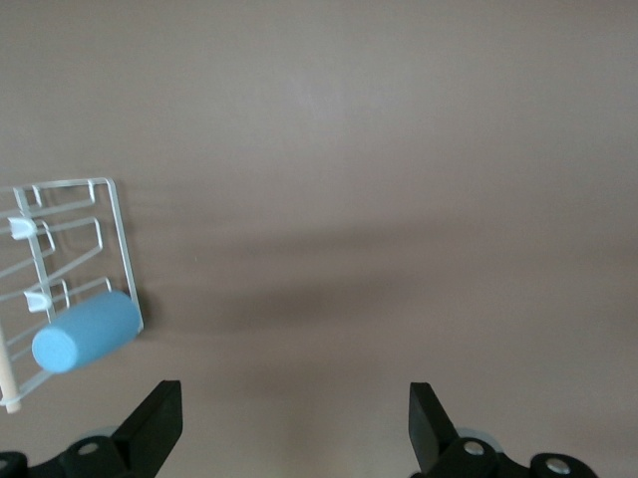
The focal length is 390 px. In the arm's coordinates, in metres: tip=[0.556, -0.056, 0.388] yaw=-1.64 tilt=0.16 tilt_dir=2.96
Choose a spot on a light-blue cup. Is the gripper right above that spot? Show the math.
Light-blue cup: at (90, 331)
Where the gripper would land: (319, 220)
Error right in the image ≈ -0.266 m
Error up in the image ≈ -0.103 m
Image right, in the arm's axes = (cos(yaw), sin(yaw)) = (cos(-1.64), sin(-1.64)) = (-0.069, -0.998)
Image up, in the arm's axes = (-sin(yaw), cos(yaw)) = (0.998, -0.069)
Move = error right × image right + error up × image up = -0.266 × (-0.069, -0.998) + (-0.103) × (0.998, -0.069) = (-0.084, 0.273) m
Goal = tip + move = (0.556, -0.056) + (-0.084, 0.273) = (0.472, 0.217) m
Distance to move = √((-0.084)² + 0.273²) = 0.286 m
Lined up (within 0.02 m)? 0.286 ≥ 0.02, so no
